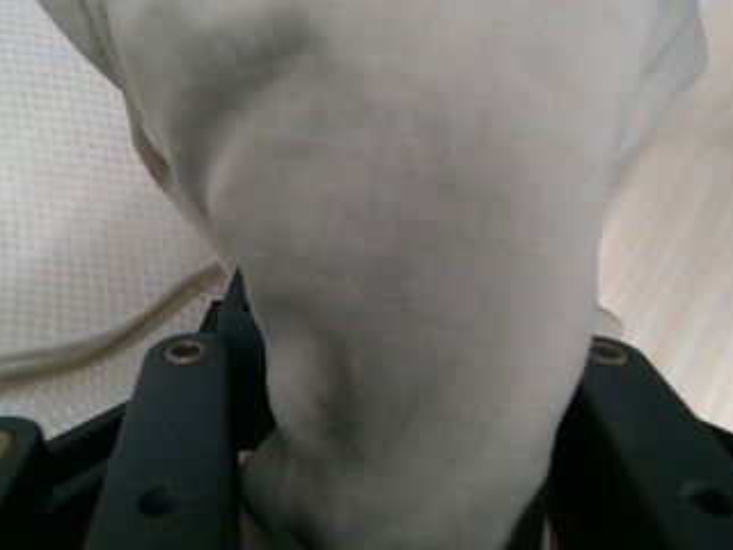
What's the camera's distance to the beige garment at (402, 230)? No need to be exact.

About 6 centimetres from the camera.

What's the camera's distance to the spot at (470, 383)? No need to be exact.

About 7 centimetres from the camera.

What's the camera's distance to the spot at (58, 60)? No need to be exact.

About 17 centimetres from the camera.

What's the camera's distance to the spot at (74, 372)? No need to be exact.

About 15 centimetres from the camera.

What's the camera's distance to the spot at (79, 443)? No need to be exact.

About 7 centimetres from the camera.

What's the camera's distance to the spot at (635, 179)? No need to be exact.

About 23 centimetres from the camera.

